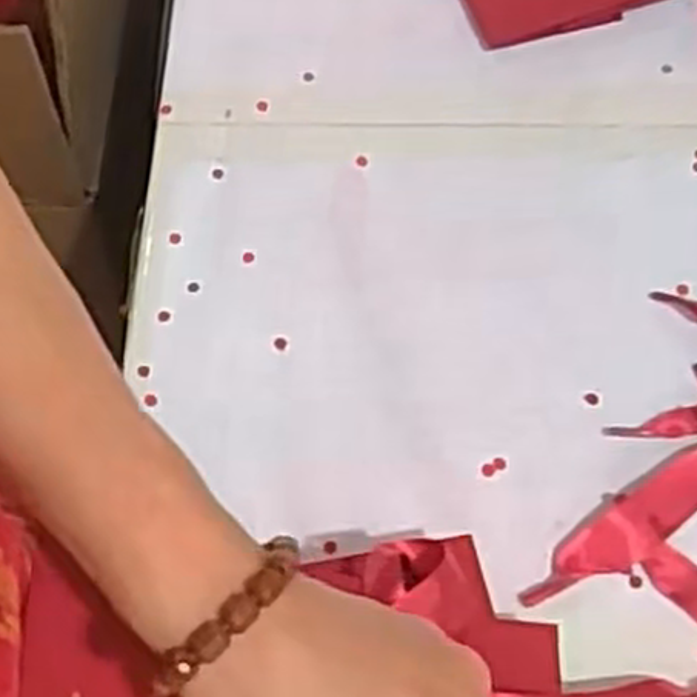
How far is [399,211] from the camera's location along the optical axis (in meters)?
0.51

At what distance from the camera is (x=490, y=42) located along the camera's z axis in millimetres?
558

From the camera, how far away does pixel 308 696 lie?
275 mm

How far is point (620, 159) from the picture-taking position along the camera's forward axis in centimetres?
53.3

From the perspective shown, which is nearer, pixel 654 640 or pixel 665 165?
pixel 654 640

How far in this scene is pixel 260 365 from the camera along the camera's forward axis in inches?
18.87

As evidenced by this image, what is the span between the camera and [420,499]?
45.8 cm

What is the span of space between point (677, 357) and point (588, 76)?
148 mm

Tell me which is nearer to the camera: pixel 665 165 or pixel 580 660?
pixel 580 660

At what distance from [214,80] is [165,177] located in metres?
0.06

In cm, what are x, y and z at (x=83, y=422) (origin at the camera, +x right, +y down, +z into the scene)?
(-6.4, 1.8, 28.0)

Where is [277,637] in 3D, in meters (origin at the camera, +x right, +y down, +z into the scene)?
(-0.017, 0.067, 0.277)

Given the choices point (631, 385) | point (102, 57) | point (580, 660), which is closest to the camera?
point (580, 660)

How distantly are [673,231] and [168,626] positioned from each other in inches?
12.71

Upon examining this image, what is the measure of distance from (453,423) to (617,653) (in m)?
0.10

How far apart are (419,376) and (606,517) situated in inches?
3.53

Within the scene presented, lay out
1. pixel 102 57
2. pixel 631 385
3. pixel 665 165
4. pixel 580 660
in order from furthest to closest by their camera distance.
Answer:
pixel 102 57 → pixel 665 165 → pixel 631 385 → pixel 580 660

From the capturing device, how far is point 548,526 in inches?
17.86

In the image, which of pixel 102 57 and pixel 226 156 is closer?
pixel 226 156

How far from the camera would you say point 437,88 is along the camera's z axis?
541 mm

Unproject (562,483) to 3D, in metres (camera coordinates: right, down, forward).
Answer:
(0.082, 0.052, 0.463)

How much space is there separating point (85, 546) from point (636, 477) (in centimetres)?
25.4

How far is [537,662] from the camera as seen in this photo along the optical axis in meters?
0.41
